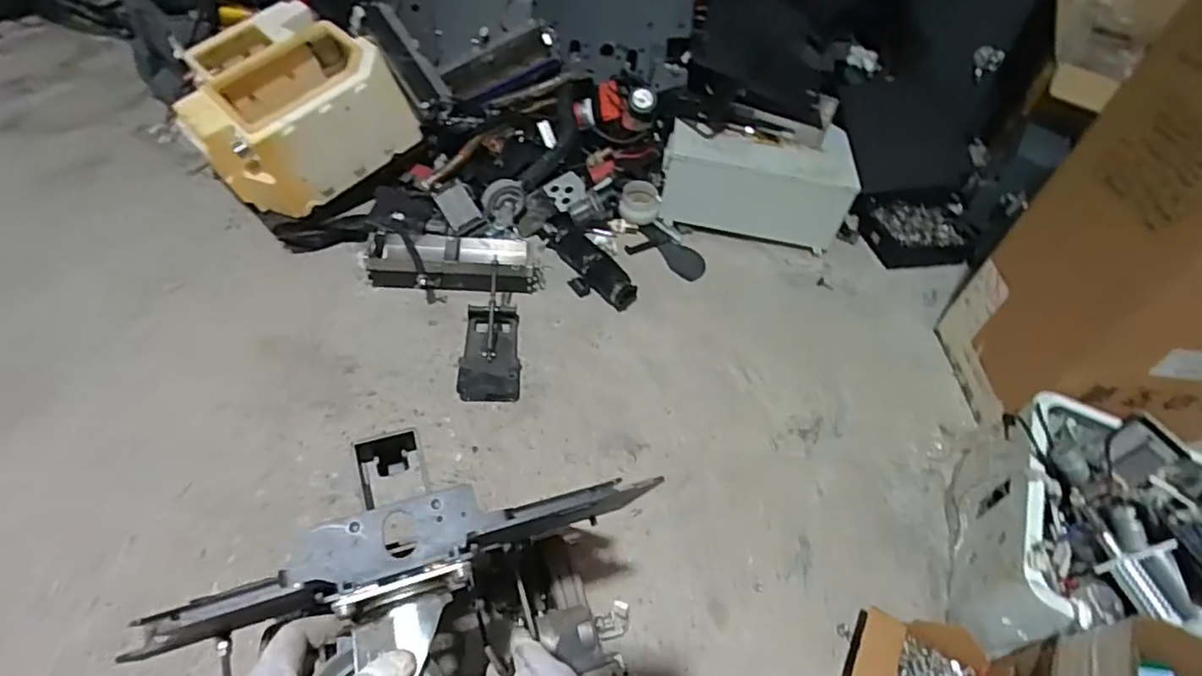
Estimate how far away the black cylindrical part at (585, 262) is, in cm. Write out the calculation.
Endpoints: (547, 222), (630, 305)
Real size ≈ 26.3 cm
Apparent size = √((630 − 547)² + (305 − 222)²) = 117 px
Focal length ≈ 610 px
Distance = focal length × real size / apparent size = 610 × 26.3 / 117 = 137.1 cm
